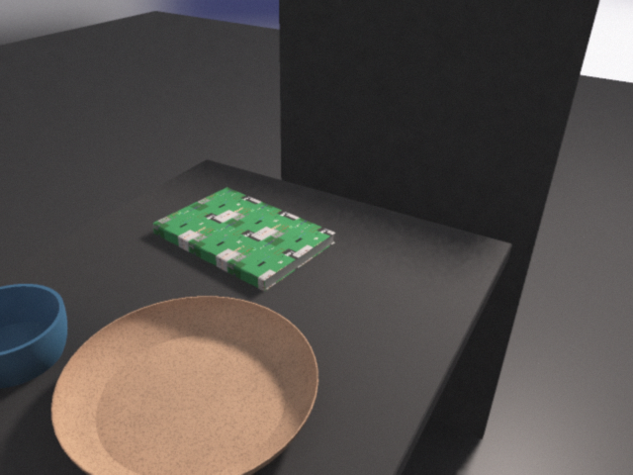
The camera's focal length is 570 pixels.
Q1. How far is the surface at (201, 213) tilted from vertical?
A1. approx. 90 deg

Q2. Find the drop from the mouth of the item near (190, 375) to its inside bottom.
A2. approx. 1.3 inches

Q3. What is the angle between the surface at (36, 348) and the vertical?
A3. approx. 1 deg

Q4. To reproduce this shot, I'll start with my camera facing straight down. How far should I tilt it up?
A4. approx. 58 deg

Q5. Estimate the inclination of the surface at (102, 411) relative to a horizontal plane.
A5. approx. 0 deg

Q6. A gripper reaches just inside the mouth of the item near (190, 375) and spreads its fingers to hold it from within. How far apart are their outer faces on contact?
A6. approx. 10.7 inches

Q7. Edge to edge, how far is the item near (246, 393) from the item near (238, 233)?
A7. approx. 2.9 inches

